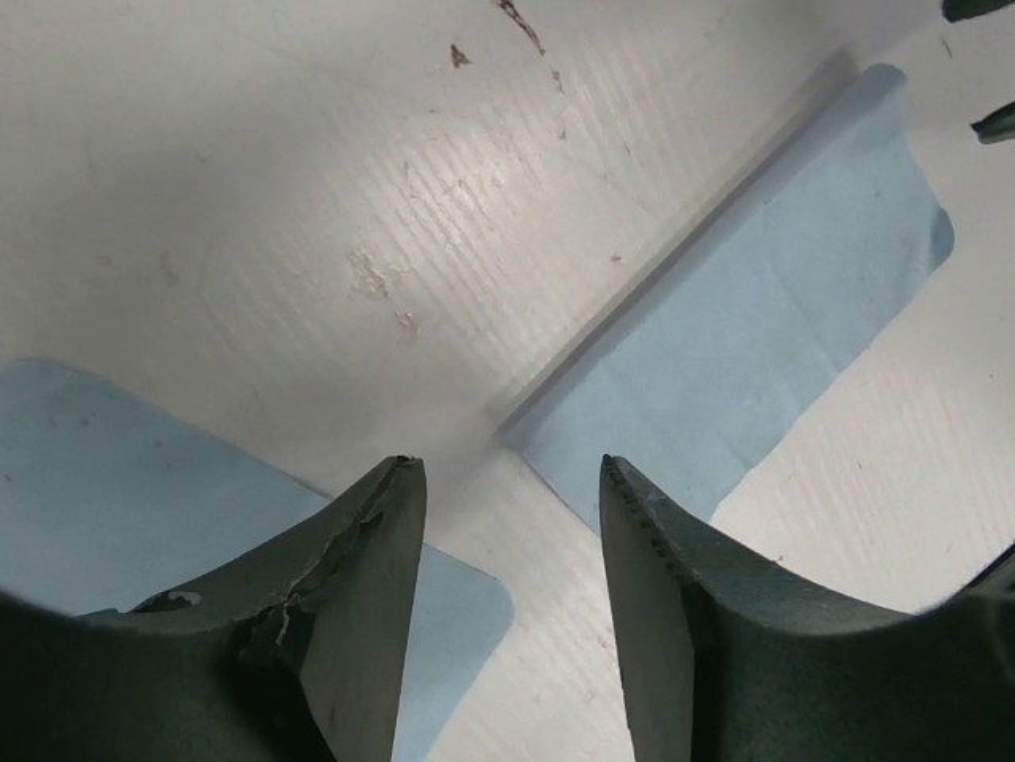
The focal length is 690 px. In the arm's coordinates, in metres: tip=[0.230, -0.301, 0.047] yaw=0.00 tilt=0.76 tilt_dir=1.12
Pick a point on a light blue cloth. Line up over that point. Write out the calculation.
Light blue cloth: pixel (682, 396)
Spot straight below the gripper: (472, 441)
Offset right in the image ≈ 0.059 m
Offset up in the image ≈ 0.007 m
Image right, in the arm's axes = (cos(yaw), sin(yaw)) = (cos(0.00), sin(0.00)) = (1.000, 0.000)
Image up, in the arm's axes = (-sin(yaw), cos(yaw)) = (0.000, 1.000)
Move = offset right × image right + offset up × image up = 0.059 × (1.000, 0.000) + 0.007 × (0.000, 1.000) = (0.059, 0.007) m
Goal = tip + move = (0.230, -0.301) + (0.059, 0.007) = (0.289, -0.294) m
Length of the move = √(0.059² + 0.007²) = 0.059 m
Lined up before moving (within 0.02 m)? 0.059 ≥ 0.02, so no
